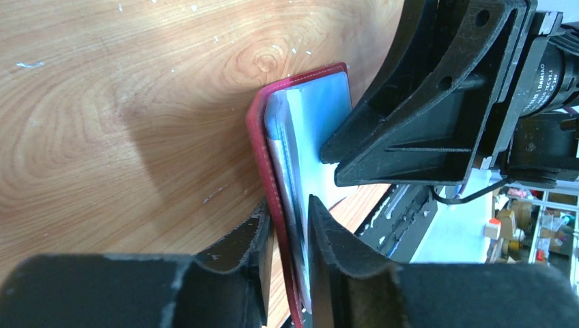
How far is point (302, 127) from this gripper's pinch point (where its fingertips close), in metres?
0.056

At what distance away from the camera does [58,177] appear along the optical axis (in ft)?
0.348

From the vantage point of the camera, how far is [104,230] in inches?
4.69

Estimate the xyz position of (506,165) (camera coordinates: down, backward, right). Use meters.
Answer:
(-0.002, -0.375, 0.272)

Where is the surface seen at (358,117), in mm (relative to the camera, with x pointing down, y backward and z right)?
(-33, -196, 42)

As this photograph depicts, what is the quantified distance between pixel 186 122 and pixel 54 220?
2.51 inches

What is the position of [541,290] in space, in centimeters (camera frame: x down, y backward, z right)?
(1.4, -3.3, 2.8)

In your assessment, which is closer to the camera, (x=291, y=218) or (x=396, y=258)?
(x=291, y=218)

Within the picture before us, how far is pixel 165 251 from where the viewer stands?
0.458 ft

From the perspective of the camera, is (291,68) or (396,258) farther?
(396,258)

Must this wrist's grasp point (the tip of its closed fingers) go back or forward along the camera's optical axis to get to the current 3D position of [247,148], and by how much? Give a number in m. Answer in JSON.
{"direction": "forward", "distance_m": 0.018}

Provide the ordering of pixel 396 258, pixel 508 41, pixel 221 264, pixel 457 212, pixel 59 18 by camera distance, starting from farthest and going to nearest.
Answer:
pixel 457 212
pixel 396 258
pixel 508 41
pixel 59 18
pixel 221 264

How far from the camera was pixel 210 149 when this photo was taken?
0.494 ft

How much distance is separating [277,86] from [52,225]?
0.123 m

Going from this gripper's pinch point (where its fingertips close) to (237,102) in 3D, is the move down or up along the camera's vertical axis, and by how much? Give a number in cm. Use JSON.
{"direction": "up", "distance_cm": 5.2}

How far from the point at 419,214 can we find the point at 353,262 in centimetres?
34.3

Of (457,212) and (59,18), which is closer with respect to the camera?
(59,18)

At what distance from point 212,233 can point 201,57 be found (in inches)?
3.52

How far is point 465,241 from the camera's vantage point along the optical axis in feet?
1.994

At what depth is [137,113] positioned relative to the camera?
0.404 feet

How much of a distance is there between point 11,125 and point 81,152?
0.068ft

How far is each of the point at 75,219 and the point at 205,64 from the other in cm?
8.6

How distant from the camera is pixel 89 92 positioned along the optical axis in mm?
110

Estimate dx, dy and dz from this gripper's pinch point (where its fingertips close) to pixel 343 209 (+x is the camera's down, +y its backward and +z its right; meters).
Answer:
(0.018, -0.100, 0.043)

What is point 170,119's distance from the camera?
133mm

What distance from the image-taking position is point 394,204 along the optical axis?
329 millimetres

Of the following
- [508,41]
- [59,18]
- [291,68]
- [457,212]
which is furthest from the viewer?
[457,212]
